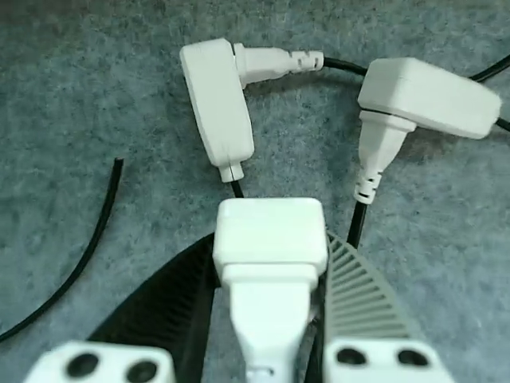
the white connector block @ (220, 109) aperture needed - 0.02 meters
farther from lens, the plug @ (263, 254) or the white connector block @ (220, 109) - the white connector block
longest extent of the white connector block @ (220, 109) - 0.05 meters
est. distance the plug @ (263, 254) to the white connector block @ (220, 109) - 0.06 meters
